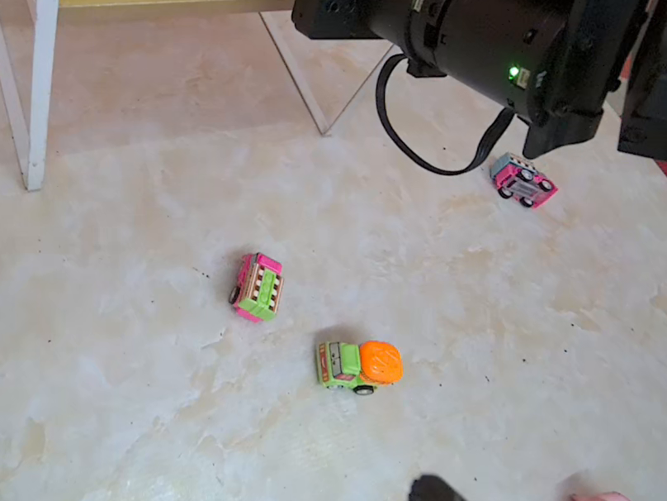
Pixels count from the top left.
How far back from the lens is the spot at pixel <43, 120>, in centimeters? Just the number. 31.1
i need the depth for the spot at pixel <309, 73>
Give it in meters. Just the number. 0.571
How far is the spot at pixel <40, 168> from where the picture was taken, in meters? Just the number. 0.348
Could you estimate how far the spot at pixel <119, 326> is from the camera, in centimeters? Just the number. 36.6
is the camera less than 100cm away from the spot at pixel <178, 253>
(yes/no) Yes.
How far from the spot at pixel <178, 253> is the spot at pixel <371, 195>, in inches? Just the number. 7.8
